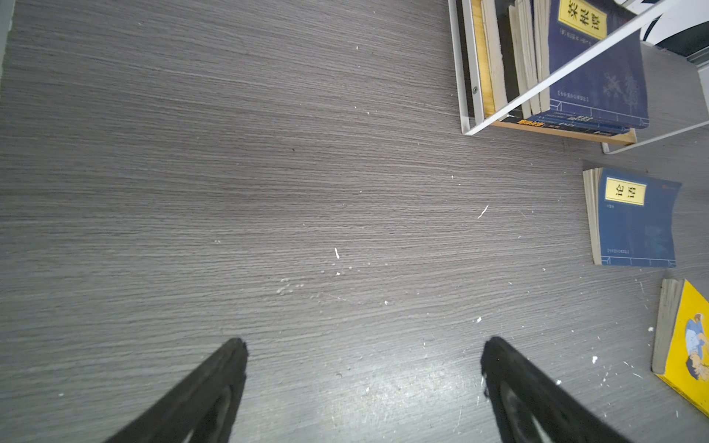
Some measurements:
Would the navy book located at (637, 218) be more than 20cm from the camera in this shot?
yep
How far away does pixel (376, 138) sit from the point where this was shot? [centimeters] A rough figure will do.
27cm
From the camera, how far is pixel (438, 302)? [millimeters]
263mm
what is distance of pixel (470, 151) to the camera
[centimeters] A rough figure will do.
31cm
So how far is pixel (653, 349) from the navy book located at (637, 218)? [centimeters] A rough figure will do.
18cm
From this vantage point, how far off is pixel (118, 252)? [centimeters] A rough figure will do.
18cm
